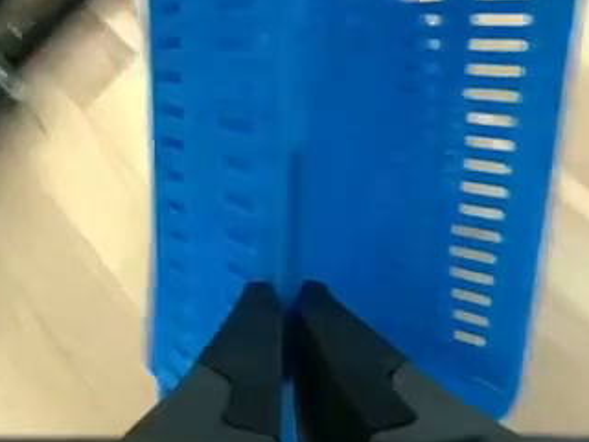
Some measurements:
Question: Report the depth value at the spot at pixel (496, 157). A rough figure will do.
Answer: 19 cm, roughly.

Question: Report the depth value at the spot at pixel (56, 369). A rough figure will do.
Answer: 32 cm, roughly.

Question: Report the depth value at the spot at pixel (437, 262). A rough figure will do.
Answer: 21 cm, roughly.

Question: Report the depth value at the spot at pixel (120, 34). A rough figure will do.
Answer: 36 cm, roughly.

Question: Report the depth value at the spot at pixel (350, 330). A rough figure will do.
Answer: 8 cm, roughly.

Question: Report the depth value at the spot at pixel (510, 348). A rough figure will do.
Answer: 20 cm, roughly.

